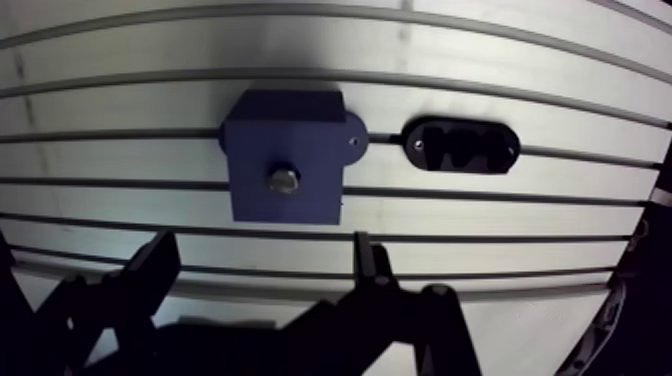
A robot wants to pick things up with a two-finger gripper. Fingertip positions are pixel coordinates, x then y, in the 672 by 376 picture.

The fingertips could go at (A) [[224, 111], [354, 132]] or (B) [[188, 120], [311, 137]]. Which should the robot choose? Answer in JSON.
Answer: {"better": "A", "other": "finger_hits_object"}

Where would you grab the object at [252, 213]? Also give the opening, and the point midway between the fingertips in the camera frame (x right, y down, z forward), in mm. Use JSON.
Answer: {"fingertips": [[224, 159], [353, 162]], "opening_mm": 90, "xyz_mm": [-30, -26, 261]}

